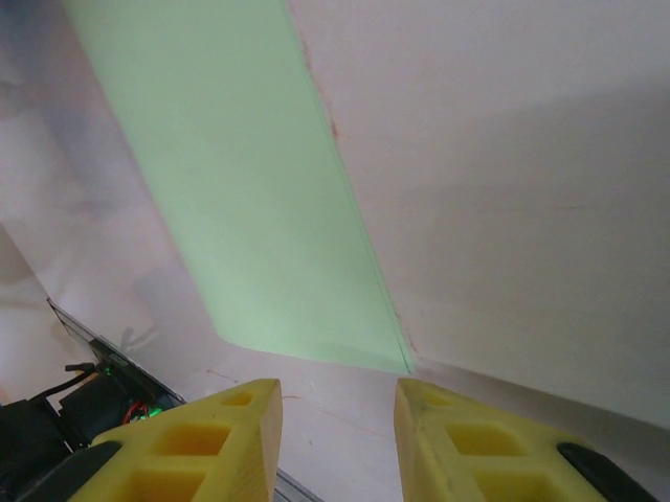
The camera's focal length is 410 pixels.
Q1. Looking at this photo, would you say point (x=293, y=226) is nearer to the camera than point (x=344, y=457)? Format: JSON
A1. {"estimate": true}

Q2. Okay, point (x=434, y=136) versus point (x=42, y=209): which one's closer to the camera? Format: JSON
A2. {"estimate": "point (x=434, y=136)"}

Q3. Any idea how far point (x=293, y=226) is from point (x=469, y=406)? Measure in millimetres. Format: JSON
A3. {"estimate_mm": 65}

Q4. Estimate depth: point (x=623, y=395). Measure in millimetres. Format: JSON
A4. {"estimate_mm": 74}

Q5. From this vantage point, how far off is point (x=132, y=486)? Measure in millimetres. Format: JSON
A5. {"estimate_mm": 59}

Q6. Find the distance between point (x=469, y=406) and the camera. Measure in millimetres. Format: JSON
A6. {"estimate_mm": 76}

